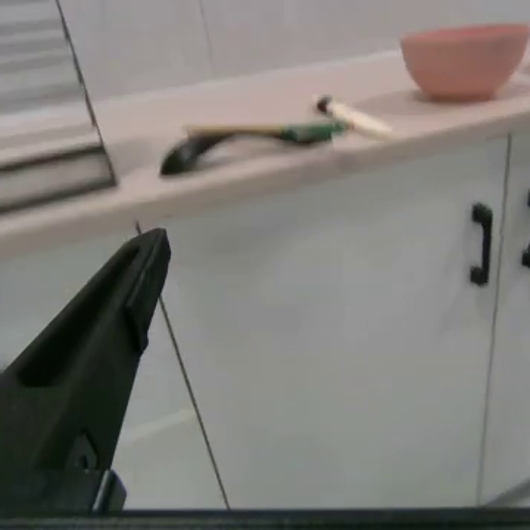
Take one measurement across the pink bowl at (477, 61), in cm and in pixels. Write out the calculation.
Actual size ≈ 12.8 cm
Endpoints: (407, 65), (521, 60)
Size in pixels = √((521 - 407)² + (65 - 60)²) = 114 px
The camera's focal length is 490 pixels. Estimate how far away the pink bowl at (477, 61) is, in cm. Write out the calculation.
Depth = focal length · actual size / size in pixels = 490 · 12.8 / 114 = 55.0 cm
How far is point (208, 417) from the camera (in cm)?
52.8
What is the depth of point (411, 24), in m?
1.074
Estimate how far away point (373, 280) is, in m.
0.537
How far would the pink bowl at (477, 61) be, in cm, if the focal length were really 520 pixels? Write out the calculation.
Depth = focal length · actual size / size in pixels = 520 · 12.8 / 114 = 58.4 cm
